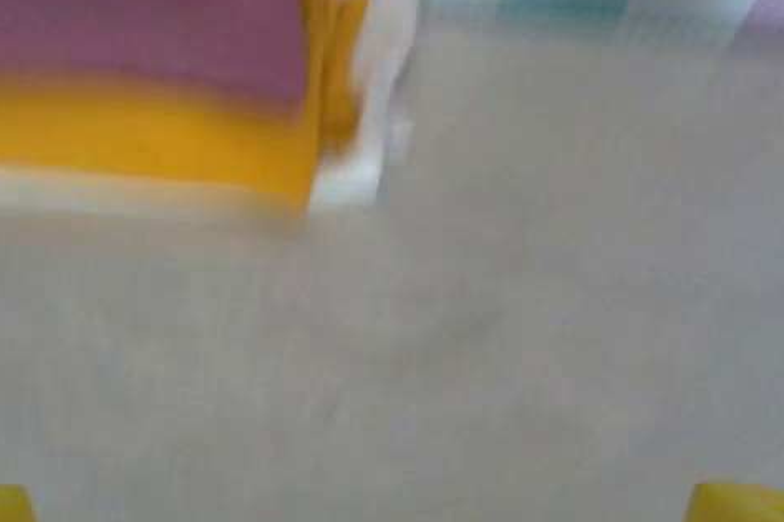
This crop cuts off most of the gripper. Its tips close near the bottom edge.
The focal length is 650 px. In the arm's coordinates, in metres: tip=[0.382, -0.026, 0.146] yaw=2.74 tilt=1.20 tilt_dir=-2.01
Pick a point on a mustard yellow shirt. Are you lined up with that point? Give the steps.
Mustard yellow shirt: at (82, 140)
Where the gripper would land if lowered straight down: below the picture
Offset right in the picture ≈ -0.107 m
Offset up in the picture ≈ 0.191 m
Picture right, in the arm's axes = (cos(yaw), sin(yaw)) = (cos(2.74), sin(2.74)) = (-0.920, 0.391)
Picture up, in the arm's axes = (-sin(yaw), cos(yaw)) = (-0.391, -0.920)
Move = offset right × picture right + offset up × picture up = -0.107 × (-0.920, 0.391) + 0.191 × (-0.391, -0.920) = (0.024, -0.218) m
Target = tip + move = (0.382, -0.026) + (0.024, -0.218) = (0.406, -0.244) m
Distance to move = √(0.024² + (-0.218)²) = 0.219 m
Lined up (within 0.02 m)? 0.219 ≥ 0.02, so no
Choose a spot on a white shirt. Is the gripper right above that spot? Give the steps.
White shirt: at (380, 73)
Where the gripper would land if lowered straight down: below the picture
Offset right in the picture ≈ 0.023 m
Offset up in the picture ≈ 0.275 m
Picture right, in the arm's axes = (cos(yaw), sin(yaw)) = (cos(2.74), sin(2.74)) = (-0.920, 0.391)
Picture up, in the arm's axes = (-sin(yaw), cos(yaw)) = (-0.391, -0.920)
Move = offset right × picture right + offset up × picture up = 0.023 × (-0.920, 0.391) + 0.275 × (-0.391, -0.920) = (-0.129, -0.244) m
Target = tip + move = (0.382, -0.026) + (-0.129, -0.244) = (0.253, -0.270) m
Distance to move = √((-0.129)² + (-0.244)²) = 0.276 m
Lined up (within 0.02 m)? 0.276 ≥ 0.02, so no
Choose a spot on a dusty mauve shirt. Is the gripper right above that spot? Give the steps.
Dusty mauve shirt: at (63, 7)
Where the gripper would land if lowered straight down: below the picture
Offset right in the picture ≈ -0.127 m
Offset up in the picture ≈ 0.249 m
Picture right, in the arm's axes = (cos(yaw), sin(yaw)) = (cos(2.74), sin(2.74)) = (-0.920, 0.391)
Picture up, in the arm's axes = (-sin(yaw), cos(yaw)) = (-0.391, -0.920)
Move = offset right × picture right + offset up × picture up = -0.127 × (-0.920, 0.391) + 0.249 × (-0.391, -0.920) = (0.019, -0.279) m
Target = tip + move = (0.382, -0.026) + (0.019, -0.279) = (0.401, -0.305) m
Distance to move = √(0.019² + (-0.279)²) = 0.280 m
Lined up (within 0.02 m)? 0.280 ≥ 0.02, so no
